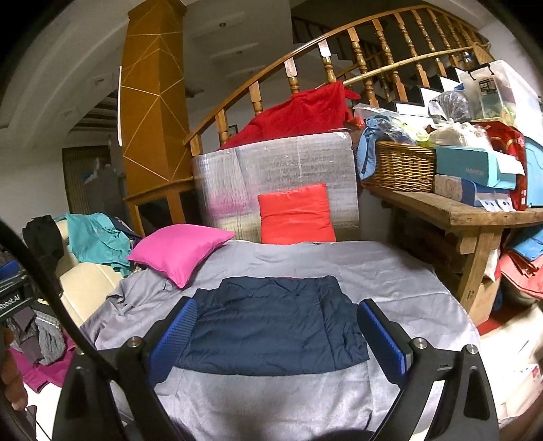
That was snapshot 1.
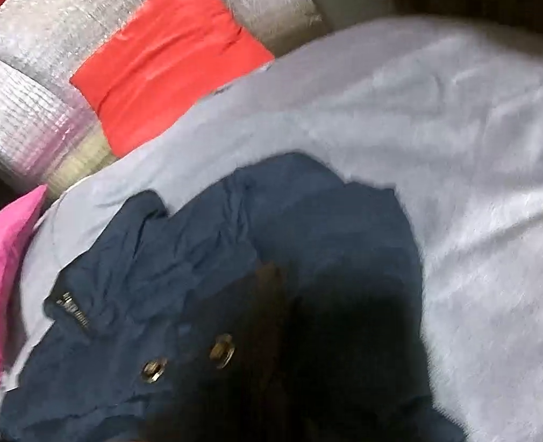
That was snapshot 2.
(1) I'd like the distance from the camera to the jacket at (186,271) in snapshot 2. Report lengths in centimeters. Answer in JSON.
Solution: {"value_cm": 23.0}
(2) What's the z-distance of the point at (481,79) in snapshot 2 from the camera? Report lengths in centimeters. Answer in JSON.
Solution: {"value_cm": 23.9}
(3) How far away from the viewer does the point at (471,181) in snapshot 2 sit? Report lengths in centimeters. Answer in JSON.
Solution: {"value_cm": 18.0}
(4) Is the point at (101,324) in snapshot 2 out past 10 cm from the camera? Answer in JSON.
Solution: {"value": true}
